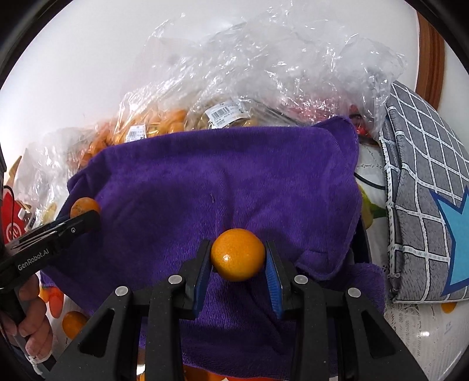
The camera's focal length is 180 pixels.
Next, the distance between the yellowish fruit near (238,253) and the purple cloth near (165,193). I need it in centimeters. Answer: 12.2 cm
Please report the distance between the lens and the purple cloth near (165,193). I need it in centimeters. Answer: 18.5 cm
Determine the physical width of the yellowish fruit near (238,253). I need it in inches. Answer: 1.3 in
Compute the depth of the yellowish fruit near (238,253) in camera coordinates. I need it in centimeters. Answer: 9.9 cm
